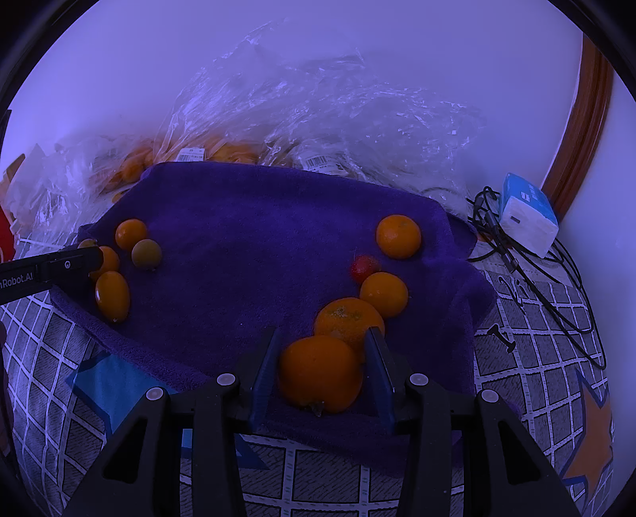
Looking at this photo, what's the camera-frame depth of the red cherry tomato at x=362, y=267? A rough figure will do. ~17 cm
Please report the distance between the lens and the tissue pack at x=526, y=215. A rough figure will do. ~23 cm
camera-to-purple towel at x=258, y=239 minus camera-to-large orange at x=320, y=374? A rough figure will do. ~10 cm
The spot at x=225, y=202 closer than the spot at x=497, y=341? no
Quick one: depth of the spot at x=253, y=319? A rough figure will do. ~16 cm
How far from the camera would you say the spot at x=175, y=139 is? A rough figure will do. ~27 cm
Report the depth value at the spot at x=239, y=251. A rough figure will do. ~19 cm
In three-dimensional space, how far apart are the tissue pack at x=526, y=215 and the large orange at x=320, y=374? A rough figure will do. ~32 cm
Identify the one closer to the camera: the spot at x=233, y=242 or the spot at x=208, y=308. the spot at x=208, y=308
